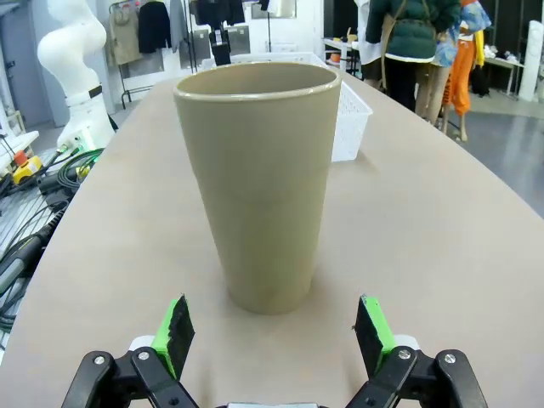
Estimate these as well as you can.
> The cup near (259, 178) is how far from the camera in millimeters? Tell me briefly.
Maybe 140mm.
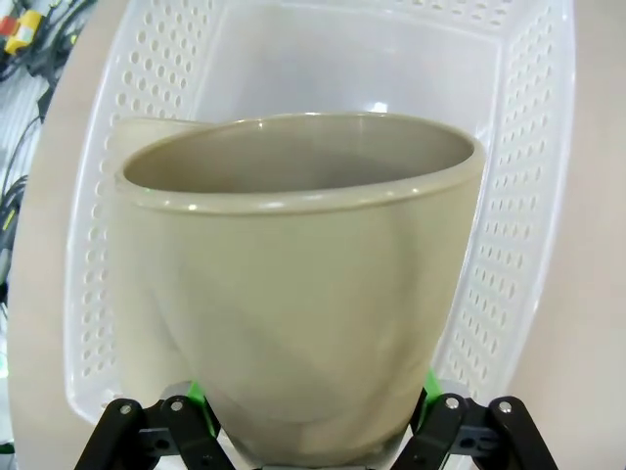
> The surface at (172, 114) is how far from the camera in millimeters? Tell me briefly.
Maybe 202mm.
